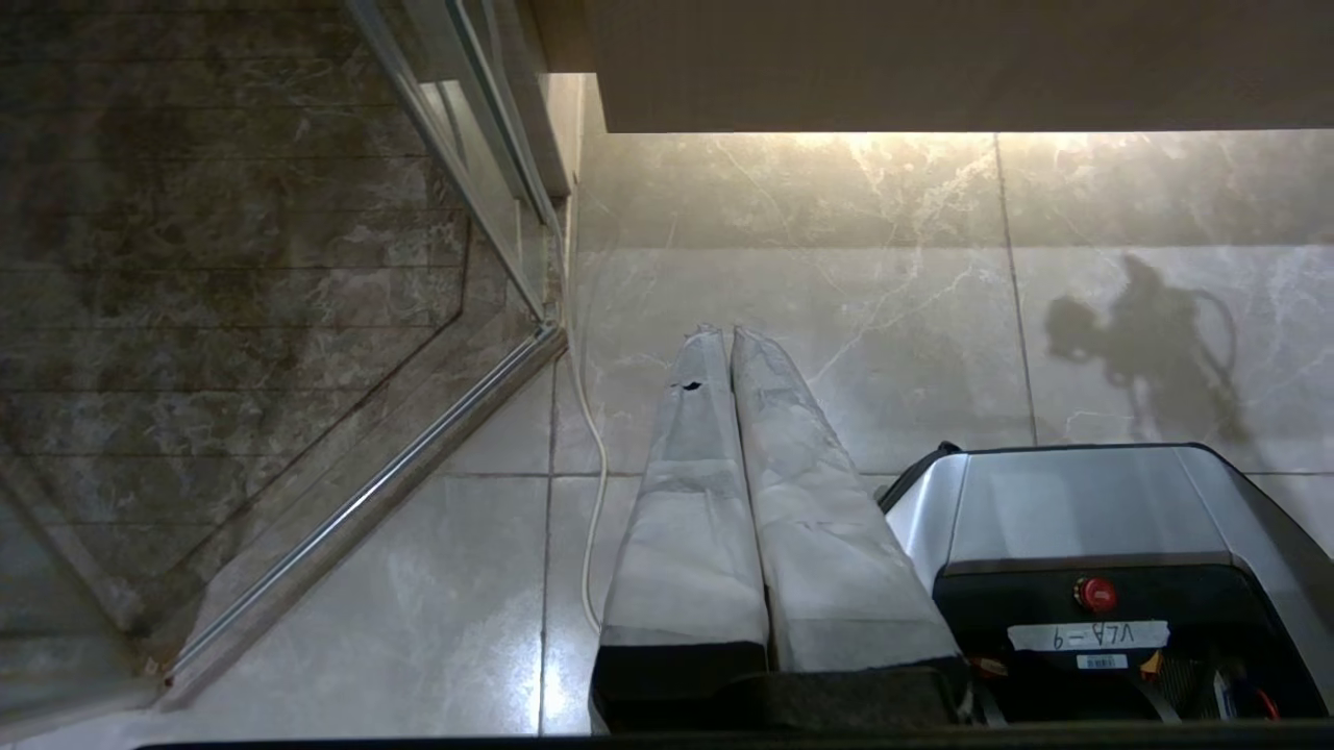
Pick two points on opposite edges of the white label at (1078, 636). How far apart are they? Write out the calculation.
Physical size ≈ 12.6 cm
Opposite edges: (1010, 639), (1168, 633)
Apparent size = sqrt((1168 - 1010)^2 + (639 - 633)^2) = 158 px
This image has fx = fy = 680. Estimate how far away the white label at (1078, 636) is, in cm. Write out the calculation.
Distance from the camera = focal length * physical size / apparent size = 680 * 12.6 / 158 = 54.2 cm
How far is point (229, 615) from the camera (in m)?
0.74
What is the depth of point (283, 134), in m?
0.89
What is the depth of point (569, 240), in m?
0.88
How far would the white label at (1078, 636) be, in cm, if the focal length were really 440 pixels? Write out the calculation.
Distance from the camera = focal length * physical size / apparent size = 440 * 12.6 / 158 = 35.1 cm
